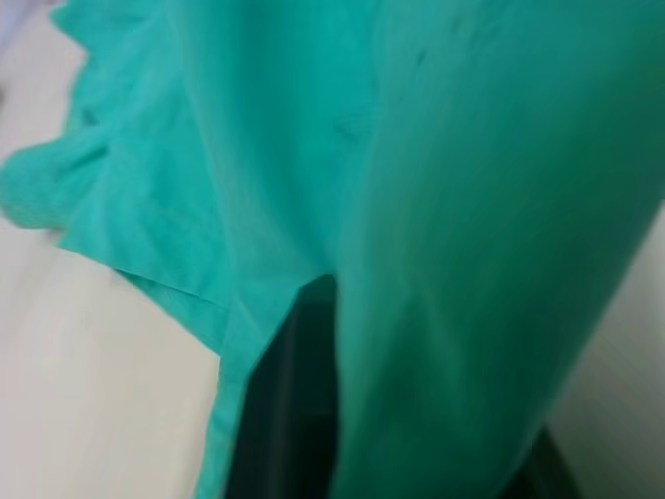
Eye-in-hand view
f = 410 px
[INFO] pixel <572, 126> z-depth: 3.4 inches
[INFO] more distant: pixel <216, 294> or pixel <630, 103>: Pixel <216, 294>
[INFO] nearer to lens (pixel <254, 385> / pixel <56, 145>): Pixel <254, 385>
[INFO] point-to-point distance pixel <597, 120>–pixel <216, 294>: 4.1 inches
